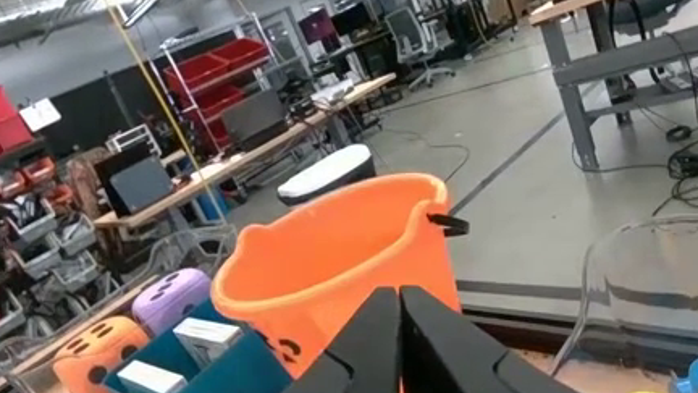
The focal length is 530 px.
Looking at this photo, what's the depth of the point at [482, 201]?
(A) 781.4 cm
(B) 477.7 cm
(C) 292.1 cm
(C) 292.1 cm
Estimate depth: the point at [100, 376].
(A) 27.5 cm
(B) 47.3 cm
(B) 47.3 cm
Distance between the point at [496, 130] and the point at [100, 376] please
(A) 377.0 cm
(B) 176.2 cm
(A) 377.0 cm
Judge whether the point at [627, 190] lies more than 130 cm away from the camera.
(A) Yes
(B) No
(A) Yes
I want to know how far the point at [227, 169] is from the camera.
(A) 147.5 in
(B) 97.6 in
(B) 97.6 in
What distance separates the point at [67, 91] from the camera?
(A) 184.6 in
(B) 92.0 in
(A) 184.6 in
